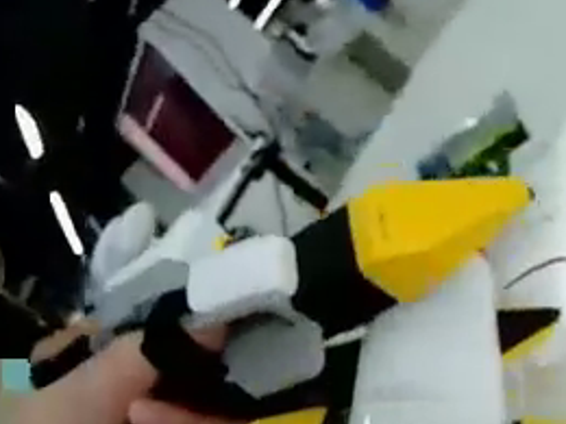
<question>whether the spot at (140, 375) is farther from the viewer than the spot at (358, 51)
(Y/N)</question>
<answer>N.</answer>
<question>In this image, is the spot at (377, 48) over 200 centimeters away from the camera? (Y/N)</question>
<answer>Y.</answer>
<question>Let me know the depth of the spot at (68, 398). A rough figure will do.</question>
<answer>Approx. 16 centimeters.</answer>
